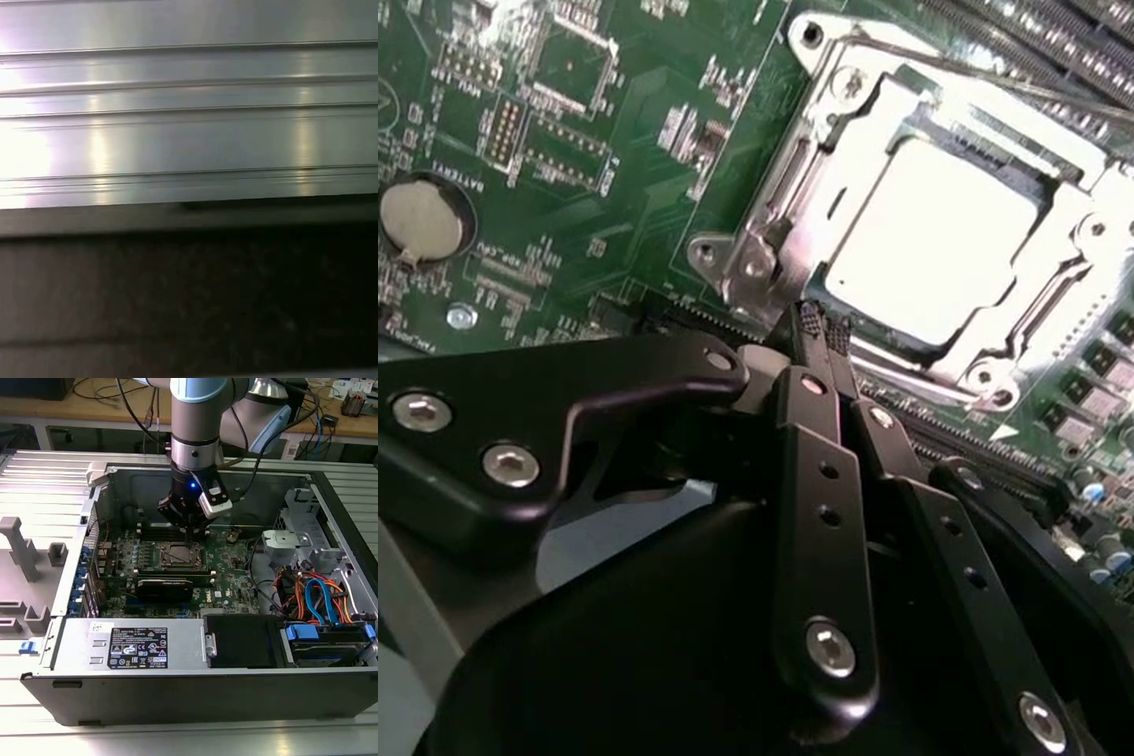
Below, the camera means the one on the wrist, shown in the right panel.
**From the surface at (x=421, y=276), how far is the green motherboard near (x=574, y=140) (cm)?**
~5.7 cm.

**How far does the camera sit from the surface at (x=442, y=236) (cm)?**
~15.4 cm.

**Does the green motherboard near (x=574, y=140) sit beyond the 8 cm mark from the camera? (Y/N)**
Y.

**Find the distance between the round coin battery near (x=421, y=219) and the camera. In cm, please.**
~15.2 cm.

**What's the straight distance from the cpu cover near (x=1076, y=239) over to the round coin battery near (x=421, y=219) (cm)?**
~16.0 cm.

